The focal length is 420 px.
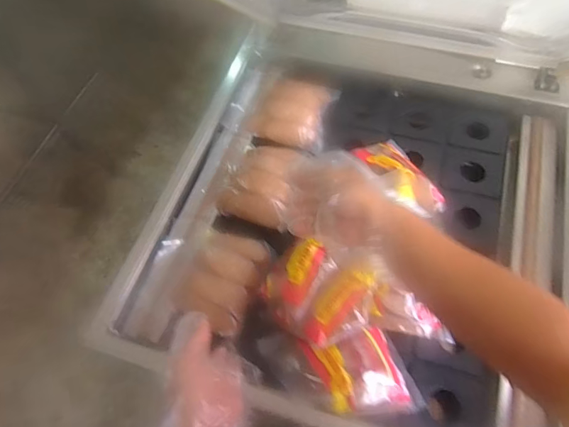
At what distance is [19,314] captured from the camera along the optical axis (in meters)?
1.478

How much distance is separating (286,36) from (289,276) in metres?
0.497

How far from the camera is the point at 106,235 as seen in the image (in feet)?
5.173

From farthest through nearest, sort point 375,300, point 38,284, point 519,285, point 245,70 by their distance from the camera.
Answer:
point 38,284 → point 245,70 → point 375,300 → point 519,285

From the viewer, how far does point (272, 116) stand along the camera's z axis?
0.698 m

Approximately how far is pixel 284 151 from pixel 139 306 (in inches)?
12.28

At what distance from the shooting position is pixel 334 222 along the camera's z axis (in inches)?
16.27

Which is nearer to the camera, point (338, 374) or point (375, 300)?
point (338, 374)

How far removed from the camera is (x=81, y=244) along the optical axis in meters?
1.577

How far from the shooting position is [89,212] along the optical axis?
1.626 m

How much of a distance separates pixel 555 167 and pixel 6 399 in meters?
1.623

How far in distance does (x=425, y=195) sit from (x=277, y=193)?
0.205 metres

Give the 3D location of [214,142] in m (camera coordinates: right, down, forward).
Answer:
(-0.114, -0.115, 0.683)

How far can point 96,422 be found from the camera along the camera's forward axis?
4.038ft

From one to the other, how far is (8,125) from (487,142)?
76.78 inches

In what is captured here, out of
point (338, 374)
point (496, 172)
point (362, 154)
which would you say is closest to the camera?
point (338, 374)

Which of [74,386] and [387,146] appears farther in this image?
[74,386]

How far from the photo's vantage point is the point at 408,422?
1.633 feet

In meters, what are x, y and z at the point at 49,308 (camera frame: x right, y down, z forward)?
(-0.820, 0.333, 1.461)

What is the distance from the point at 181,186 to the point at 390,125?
1.179ft

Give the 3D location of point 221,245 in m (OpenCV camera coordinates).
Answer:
(-0.087, 0.043, 0.576)

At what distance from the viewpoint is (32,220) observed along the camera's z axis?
1641 mm

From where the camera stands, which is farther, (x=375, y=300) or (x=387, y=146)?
(x=387, y=146)
